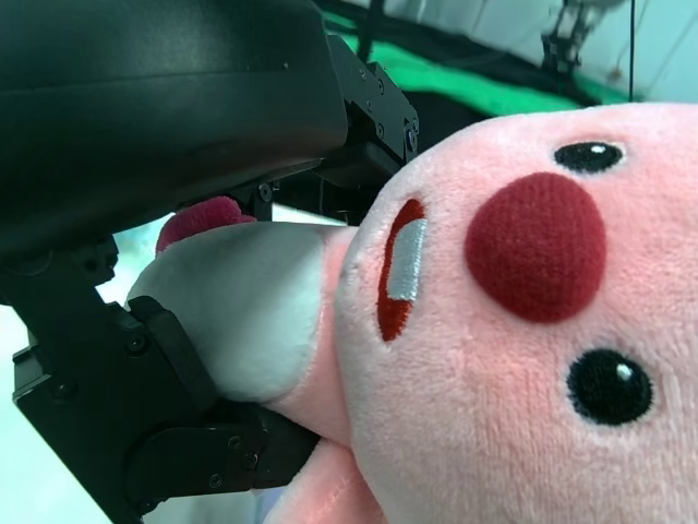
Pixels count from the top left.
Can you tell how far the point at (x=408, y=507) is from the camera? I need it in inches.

2.9 inches

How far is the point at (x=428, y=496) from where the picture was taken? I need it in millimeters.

72 millimeters

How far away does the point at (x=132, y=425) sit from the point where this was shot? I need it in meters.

0.082 meters

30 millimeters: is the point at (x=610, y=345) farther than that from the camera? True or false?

true

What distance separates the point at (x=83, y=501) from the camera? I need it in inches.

7.9 inches

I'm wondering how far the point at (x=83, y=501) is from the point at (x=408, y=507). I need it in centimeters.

20.0 centimeters

